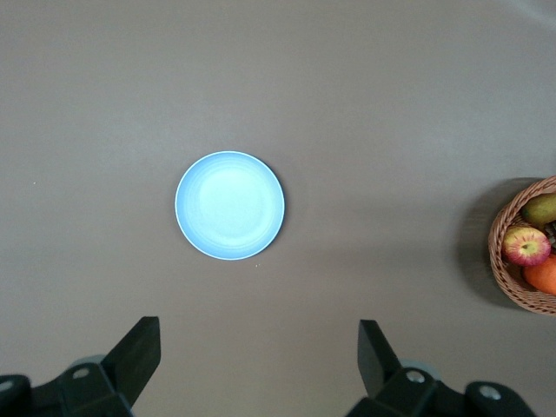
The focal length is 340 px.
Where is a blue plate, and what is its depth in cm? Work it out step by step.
Location: (230, 204)
Edges: (175, 205), (284, 205)
Apparent span = 284 - 175 = 109 px
True span ≈ 19.9 cm
Depth = focal length · true span / apparent span = 340 · 19.9 / 109 = 62.1 cm
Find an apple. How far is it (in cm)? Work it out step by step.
Location: (526, 247)
Edges: (526, 226), (526, 265)
Apparent span = 265 - 226 = 39 px
True span ≈ 6.5 cm
Depth = focal length · true span / apparent span = 340 · 6.5 / 39 = 56.7 cm
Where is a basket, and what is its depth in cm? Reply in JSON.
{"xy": [533, 300], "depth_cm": 58.9}
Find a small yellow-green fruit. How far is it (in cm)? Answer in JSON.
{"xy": [539, 210], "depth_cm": 55.8}
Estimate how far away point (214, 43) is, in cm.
60.0
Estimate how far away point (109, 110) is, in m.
0.620
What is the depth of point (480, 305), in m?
0.646
